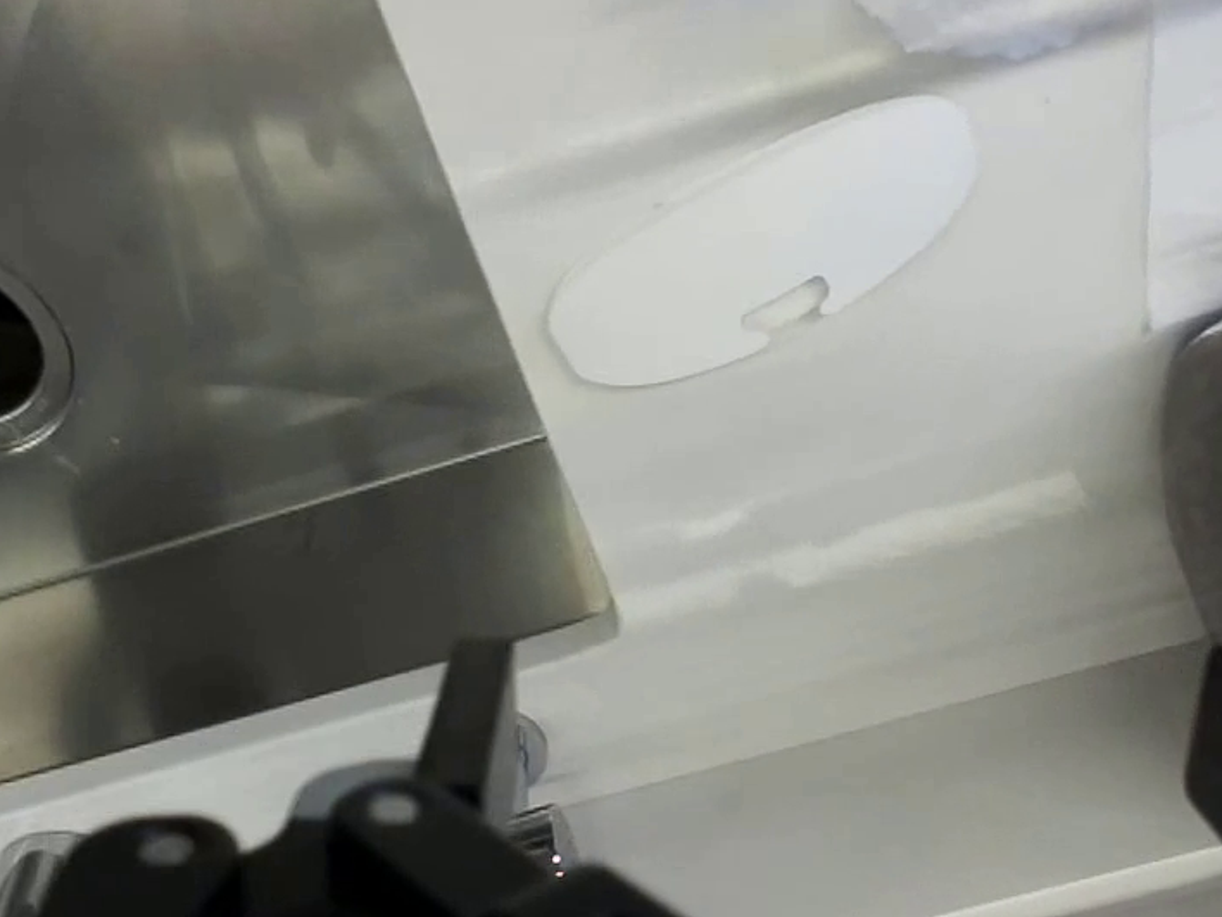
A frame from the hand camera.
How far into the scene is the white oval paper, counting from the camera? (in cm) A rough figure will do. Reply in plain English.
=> The camera is separated from the white oval paper by 41cm.
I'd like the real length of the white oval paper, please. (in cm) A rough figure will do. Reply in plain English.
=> Lengthwise, the white oval paper comes in at around 15cm.
